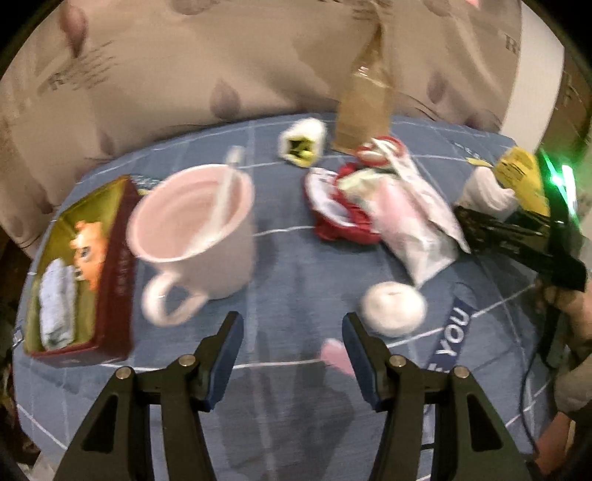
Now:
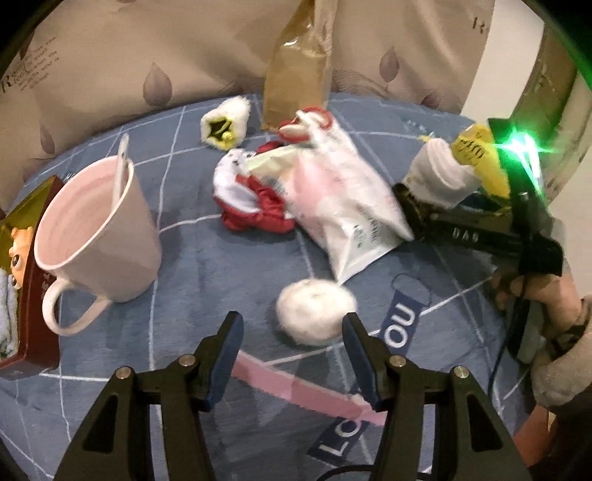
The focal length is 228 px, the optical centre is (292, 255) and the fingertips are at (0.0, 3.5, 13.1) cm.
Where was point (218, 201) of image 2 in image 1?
[317, 214]
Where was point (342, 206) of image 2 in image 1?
[421, 226]
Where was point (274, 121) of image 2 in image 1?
[344, 142]
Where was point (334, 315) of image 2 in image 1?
[410, 314]
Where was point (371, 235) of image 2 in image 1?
[439, 249]
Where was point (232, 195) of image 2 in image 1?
[330, 210]
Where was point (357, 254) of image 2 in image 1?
[429, 264]
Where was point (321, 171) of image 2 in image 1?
[401, 195]
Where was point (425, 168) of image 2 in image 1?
[475, 193]
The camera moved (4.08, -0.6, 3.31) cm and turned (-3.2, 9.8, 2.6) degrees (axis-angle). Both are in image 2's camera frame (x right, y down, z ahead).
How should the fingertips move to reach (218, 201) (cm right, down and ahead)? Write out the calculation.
Same point in image 1: (317, 214)
Lens distortion: too large to triangulate
Depth by eye ≈ 15.6 cm
Right of the camera ≈ -5.4 cm
Down from the camera ≈ -3.9 cm
Offset = (right, down, depth) - fingertips = (-5.4, -3.9, 15.6) - (0.0, 3.5, 13.1) = (-5.4, -7.4, 2.5) cm
Is that point where the fingertips would close? no
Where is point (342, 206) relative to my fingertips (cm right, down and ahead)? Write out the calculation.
Same point in image 1: (421, 226)
Lens distortion: too large to triangulate
Depth by eye ≈ 14.2 cm
Right of the camera ≈ 3.3 cm
Down from the camera ≈ -3.1 cm
Offset = (right, down, depth) - fingertips = (3.3, -3.1, 14.2) - (0.0, 3.5, 13.1) = (3.3, -6.6, 1.1) cm
Is that point where the fingertips would close? no
